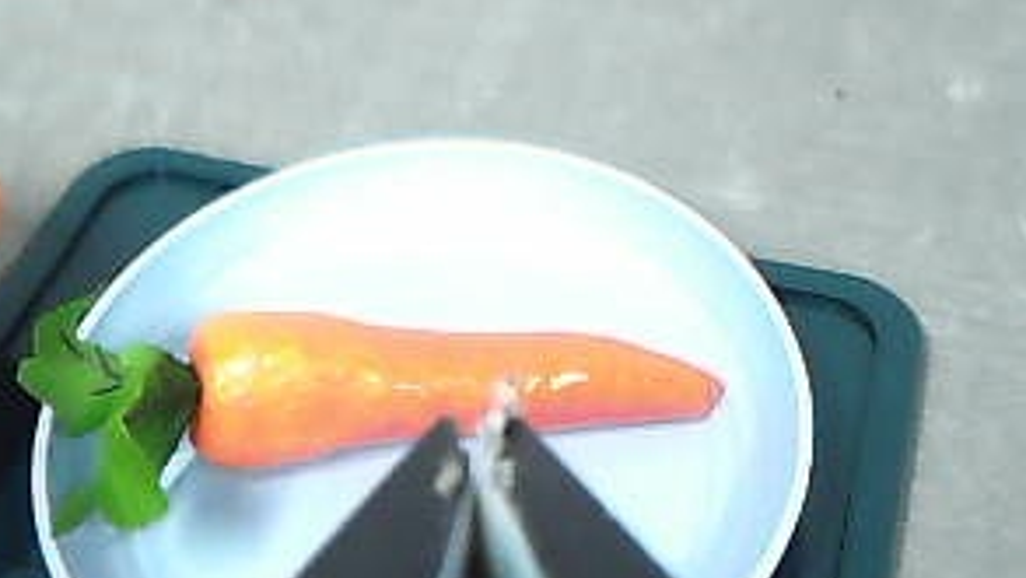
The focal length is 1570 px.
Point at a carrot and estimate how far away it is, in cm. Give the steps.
Position in the image: (449, 380)
Edge pixels: (197, 390), (723, 390)
Span in the image = 723 − 197 = 526 px
Physical span ≈ 13.7 cm
Depth = focal length × physical span / span in the image = 1570 × 13.7 / 526 = 40.9 cm
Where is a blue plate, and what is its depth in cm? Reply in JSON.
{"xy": [660, 281], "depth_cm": 44.2}
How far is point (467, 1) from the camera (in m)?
0.573
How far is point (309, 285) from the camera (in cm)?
45.7
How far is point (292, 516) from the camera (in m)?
0.405
